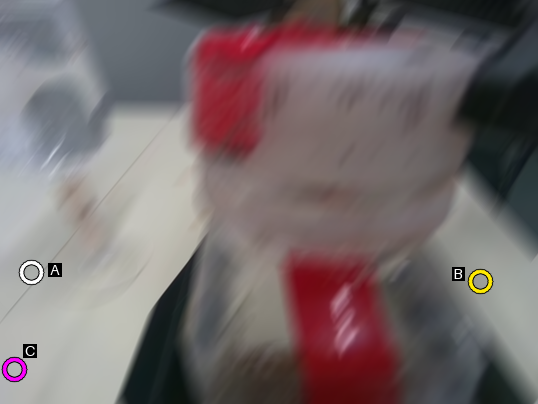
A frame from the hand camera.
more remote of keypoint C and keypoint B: Keypoint B.
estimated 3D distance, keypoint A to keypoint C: 3.4 in.
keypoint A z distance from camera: 10.4 in.
